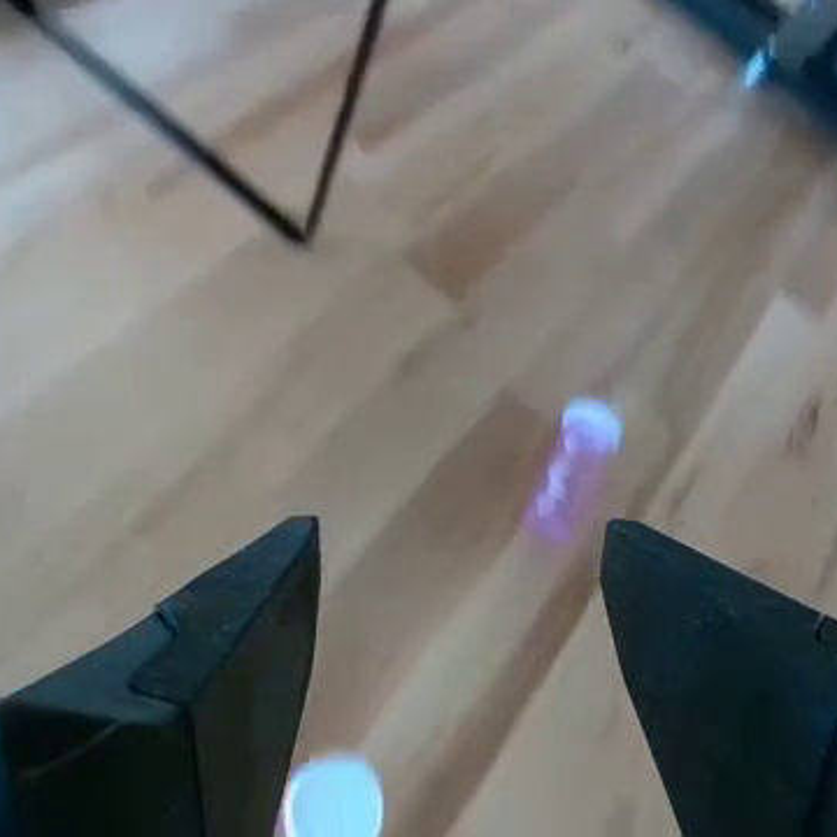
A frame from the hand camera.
If a scanner swept across the photo starting from its right edge, which would it reach first, the white cap at [333, 793] or the pink bottle at [591, 433]?
a) the white cap b) the pink bottle
Answer:
b
Which way, left or right, would the pink bottle at [591, 433] travel in the picture if someone kicked it straight away from the white cap at [333, 793]?
a) right b) left
Answer:
a
Were both items moved onto the same ray from the camera without changing their distances, which would be the occluded one, the pink bottle at [591, 433] or the white cap at [333, 793]?
a) the pink bottle b) the white cap
Answer:
a
